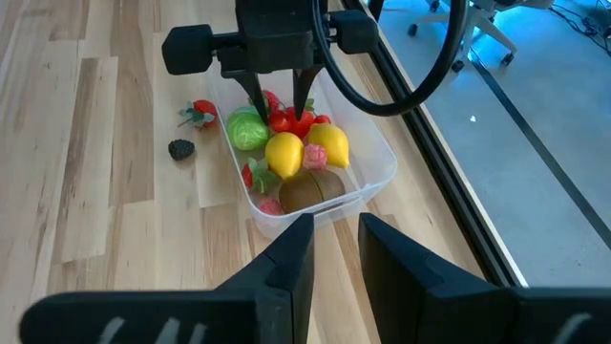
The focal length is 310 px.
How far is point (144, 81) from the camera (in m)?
0.40
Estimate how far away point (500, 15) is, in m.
2.21
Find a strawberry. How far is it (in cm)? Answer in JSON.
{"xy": [199, 114], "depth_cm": 35.2}
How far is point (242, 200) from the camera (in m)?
0.33
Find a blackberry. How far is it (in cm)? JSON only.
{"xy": [182, 147], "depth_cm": 33.7}
